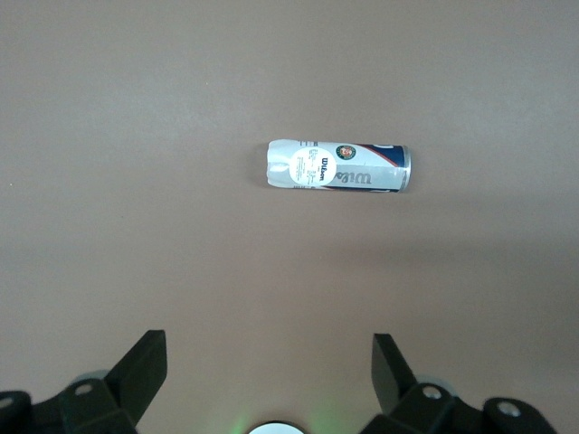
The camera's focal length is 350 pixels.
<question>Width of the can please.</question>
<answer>7.0 centimetres</answer>
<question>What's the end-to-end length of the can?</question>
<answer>21.3 centimetres</answer>
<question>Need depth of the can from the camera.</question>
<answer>52.3 centimetres</answer>
